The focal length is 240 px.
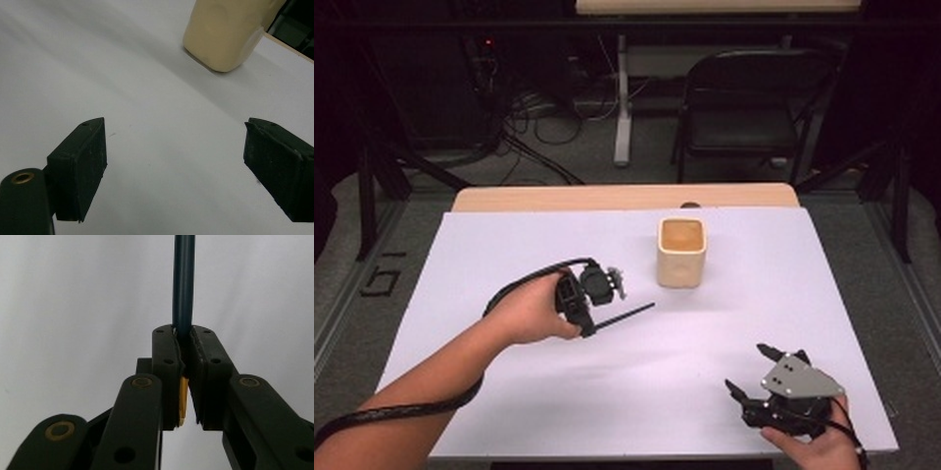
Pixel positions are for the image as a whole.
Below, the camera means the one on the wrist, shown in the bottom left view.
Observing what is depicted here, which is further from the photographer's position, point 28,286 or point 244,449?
point 28,286

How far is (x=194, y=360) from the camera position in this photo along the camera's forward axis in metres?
0.092

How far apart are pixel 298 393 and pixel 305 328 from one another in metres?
0.050

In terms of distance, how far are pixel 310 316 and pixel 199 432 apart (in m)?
0.121

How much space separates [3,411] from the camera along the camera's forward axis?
0.664ft

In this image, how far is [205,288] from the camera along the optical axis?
0.170 metres

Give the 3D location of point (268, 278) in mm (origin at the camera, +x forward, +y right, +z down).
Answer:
(165, 78, -52)

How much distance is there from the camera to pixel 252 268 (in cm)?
16.4

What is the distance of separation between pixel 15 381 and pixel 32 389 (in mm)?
14

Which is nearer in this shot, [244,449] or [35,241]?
[244,449]

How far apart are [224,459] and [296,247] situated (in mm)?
169

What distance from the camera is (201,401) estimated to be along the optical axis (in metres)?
0.082

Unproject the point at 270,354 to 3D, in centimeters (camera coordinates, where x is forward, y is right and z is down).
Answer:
(17.8, 8.5, 0.2)

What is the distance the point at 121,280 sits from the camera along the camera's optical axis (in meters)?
0.171

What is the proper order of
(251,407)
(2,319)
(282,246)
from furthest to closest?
(2,319), (282,246), (251,407)

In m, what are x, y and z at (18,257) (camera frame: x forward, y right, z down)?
(0.171, -0.097, -0.067)

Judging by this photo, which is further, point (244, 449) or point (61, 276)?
point (61, 276)

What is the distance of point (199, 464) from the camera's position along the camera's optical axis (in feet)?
0.670

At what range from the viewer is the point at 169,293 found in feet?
0.564

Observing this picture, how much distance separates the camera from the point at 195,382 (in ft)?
0.292

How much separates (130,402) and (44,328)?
143 millimetres

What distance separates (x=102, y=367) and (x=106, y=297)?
0.053 metres

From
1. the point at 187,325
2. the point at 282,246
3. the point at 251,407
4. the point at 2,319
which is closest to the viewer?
the point at 251,407
